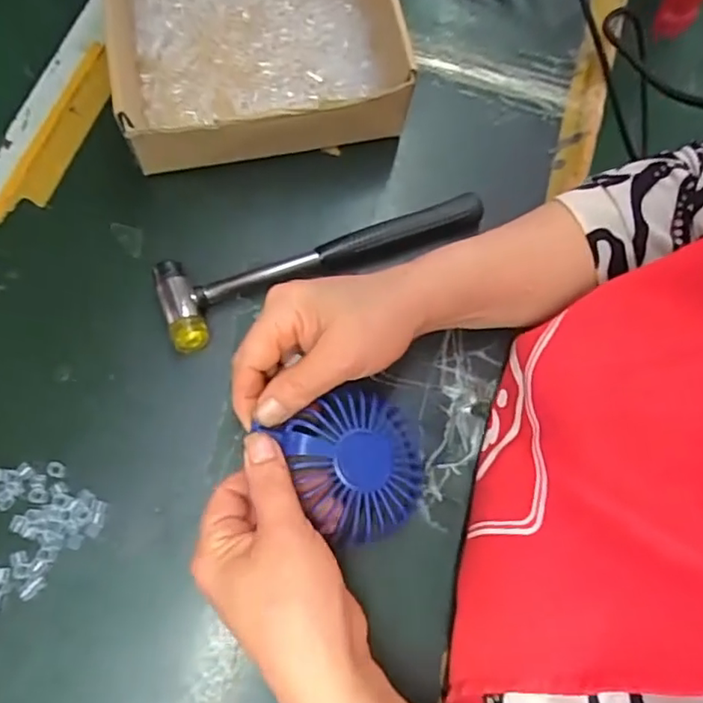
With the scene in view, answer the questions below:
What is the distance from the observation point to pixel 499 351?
41.7cm

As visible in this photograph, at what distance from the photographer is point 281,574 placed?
27.9 centimetres

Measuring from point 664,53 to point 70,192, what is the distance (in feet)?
5.412

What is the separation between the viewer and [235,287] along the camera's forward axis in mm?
398

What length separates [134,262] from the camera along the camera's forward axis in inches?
16.17

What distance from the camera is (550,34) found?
1.664 ft

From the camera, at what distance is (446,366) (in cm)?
41.2

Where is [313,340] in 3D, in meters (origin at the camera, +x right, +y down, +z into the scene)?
(-0.022, -0.006, 0.330)

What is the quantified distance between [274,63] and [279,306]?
0.246 meters

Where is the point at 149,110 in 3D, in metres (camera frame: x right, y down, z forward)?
(-0.153, -0.182, 0.430)

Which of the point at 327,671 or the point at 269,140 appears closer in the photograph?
the point at 327,671

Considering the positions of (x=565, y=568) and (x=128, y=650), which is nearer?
(x=565, y=568)

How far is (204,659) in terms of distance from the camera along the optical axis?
348mm

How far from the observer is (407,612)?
0.371 meters

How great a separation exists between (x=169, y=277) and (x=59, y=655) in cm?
23.3

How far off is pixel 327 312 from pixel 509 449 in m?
0.129

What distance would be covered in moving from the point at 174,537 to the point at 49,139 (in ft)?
0.984

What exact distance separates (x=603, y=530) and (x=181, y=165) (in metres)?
0.352

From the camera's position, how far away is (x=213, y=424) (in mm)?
387

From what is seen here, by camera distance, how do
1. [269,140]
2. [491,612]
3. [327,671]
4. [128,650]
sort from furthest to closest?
1. [269,140]
2. [128,650]
3. [491,612]
4. [327,671]

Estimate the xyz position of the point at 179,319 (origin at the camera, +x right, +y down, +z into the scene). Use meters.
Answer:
(-0.112, -0.021, 0.377)

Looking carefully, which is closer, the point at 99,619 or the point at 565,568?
the point at 565,568

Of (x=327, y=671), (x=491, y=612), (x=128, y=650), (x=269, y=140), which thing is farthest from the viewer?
(x=269, y=140)
